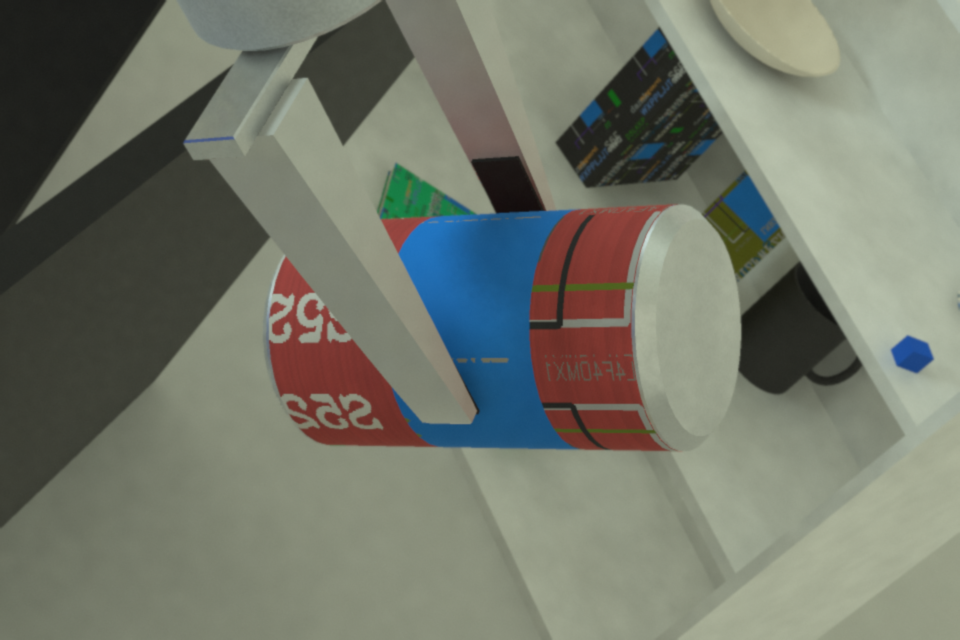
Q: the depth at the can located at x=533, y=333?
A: 49.7 cm.
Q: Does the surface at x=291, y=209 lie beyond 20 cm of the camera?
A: Yes.
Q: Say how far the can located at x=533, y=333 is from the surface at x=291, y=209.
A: 8.1 cm.
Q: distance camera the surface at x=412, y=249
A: 52.6 cm.
